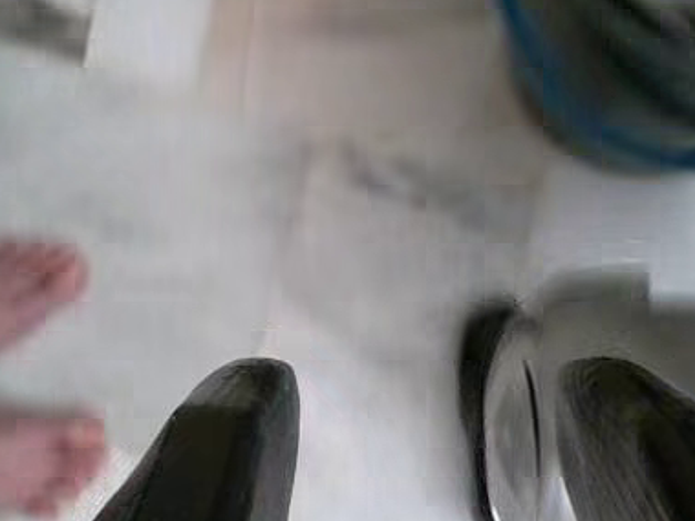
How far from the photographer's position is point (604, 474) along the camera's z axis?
82mm

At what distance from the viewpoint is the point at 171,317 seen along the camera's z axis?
0.656 m

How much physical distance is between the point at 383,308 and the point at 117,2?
368mm

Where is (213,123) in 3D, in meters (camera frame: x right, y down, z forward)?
(-0.118, -0.120, 0.674)

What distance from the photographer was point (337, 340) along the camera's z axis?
2.081 feet

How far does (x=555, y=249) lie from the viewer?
0.623m

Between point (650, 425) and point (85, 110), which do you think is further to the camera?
point (85, 110)

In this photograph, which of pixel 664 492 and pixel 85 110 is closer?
pixel 664 492

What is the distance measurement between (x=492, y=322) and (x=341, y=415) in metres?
0.151

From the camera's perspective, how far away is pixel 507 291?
2.041 feet

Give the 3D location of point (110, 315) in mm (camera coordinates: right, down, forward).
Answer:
(-209, 49, 663)

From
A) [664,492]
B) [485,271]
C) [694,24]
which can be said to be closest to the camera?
[664,492]

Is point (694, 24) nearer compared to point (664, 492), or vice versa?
point (664, 492)

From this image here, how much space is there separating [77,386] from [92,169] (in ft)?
0.640

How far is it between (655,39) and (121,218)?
47.3 centimetres

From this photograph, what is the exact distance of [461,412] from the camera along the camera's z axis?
2.008ft

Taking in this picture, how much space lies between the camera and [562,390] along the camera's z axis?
0.101m

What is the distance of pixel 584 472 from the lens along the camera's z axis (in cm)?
8.9

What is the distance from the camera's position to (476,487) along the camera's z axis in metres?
0.601

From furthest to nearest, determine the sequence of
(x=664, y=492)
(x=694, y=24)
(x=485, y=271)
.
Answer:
(x=485, y=271) > (x=694, y=24) > (x=664, y=492)

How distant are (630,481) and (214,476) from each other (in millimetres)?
42

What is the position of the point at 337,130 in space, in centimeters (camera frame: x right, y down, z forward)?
(-0.8, -11.2, 66.0)

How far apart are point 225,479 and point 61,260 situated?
64.9 centimetres
